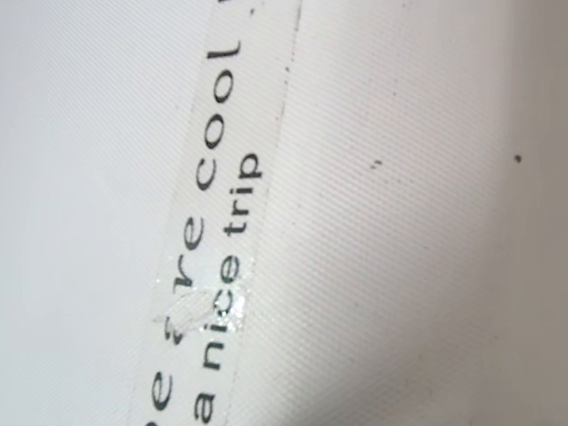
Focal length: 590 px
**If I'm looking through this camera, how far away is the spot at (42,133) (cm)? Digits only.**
19.9

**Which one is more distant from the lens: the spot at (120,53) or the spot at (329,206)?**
spot at (120,53)

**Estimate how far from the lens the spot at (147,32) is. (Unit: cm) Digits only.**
16.8

